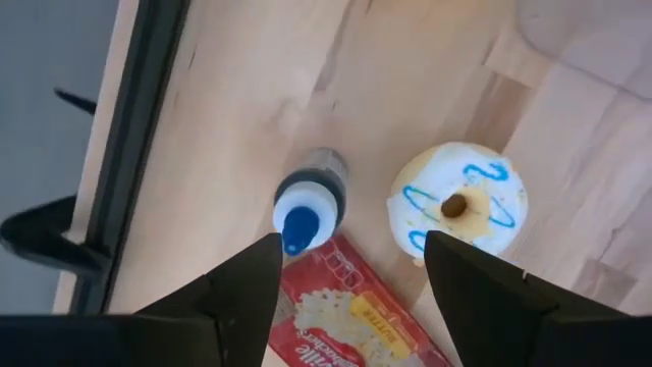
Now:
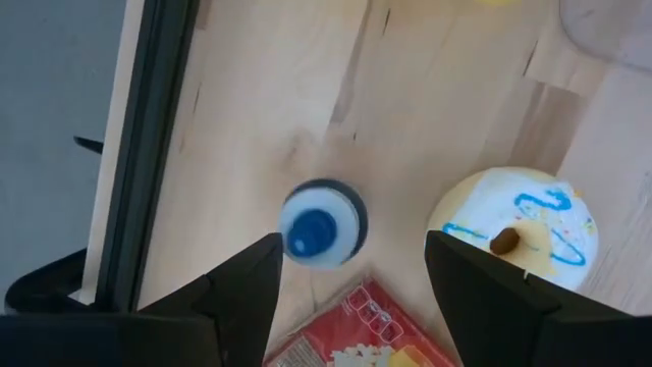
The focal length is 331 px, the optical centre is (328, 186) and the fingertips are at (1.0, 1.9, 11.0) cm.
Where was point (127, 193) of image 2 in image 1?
[120, 152]
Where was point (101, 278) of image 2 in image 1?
[92, 221]
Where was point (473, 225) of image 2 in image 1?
[428, 189]
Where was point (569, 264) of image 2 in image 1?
[502, 226]
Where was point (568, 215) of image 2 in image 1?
[505, 185]
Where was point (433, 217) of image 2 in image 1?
[396, 181]
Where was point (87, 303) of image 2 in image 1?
[76, 242]
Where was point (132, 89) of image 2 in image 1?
[132, 46]
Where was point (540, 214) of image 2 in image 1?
[483, 183]
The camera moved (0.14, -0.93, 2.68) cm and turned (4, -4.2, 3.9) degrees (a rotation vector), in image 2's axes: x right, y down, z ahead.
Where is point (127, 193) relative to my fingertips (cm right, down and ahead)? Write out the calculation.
Match in image 1: (120, 152)
Lens distortion: small
With the camera's turn undone = (120, 152) rotated by (-4, 4.2, -3.9) degrees = (152, 189)
Disparity in x = 152 - 127 = 25 px
Pixels from centre = 152 - 328 = -176 px
Depth = (focal length × move right - pixels from centre × move ahead) / disparity = (331 × 0.14 - (-176) × 2.68) / 25 = (46.34 - (-471.68)) / 25 = 518.02 / 25 = 20.7 cm
Right of the camera = (x - centre x) × depth / focal length = (127 - 328) × 20.7 / 331 = -12.6 cm
Down from the camera = (y - centre y) × depth / focal length = (193 - 186) × 20.7 / 331 = 0.4 cm
Offset = (right, down, depth) - fingertips = (-12.6, 0.4, 20.7) - (1.0, 1.9, 11.0) = (-13.6, -1.5, 9.7) cm
Between the fingers? no
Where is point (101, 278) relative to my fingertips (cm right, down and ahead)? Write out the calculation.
Match in image 1: (92, 221)
Lens distortion: small
With the camera's turn undone = (92, 221) rotated by (-4, 4.2, -3.9) degrees = (128, 257)
Disparity in x = 128 - 101 = 27 px
Pixels from centre = 128 - 328 = -200 px
Depth = (focal length × move right - pixels from centre × move ahead) / disparity = (331 × 0.14 - (-200) × 2.68) / 27 = (46.34 - (-536)) / 27 = 582.34 / 27 = 21.6 cm
Right of the camera ≈ -15.0 cm
Down from the camera ≈ 6.1 cm
Offset = (right, down, depth) - fingertips = (-15.0, 6.1, 21.6) - (1.0, 1.9, 11.0) = (-16.0, 4.2, 10.6) cm
Between the fingers? no
